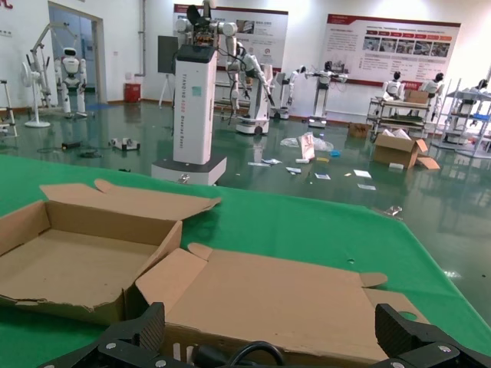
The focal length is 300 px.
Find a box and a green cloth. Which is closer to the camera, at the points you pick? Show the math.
Box: pixel (227, 299), depth ≈ 35.2 cm
Green cloth: pixel (292, 228), depth ≈ 62.2 cm
Depths: 35.2 < 62.2
Closer: box
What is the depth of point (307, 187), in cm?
343.2
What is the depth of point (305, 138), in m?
4.810
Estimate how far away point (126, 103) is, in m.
7.602
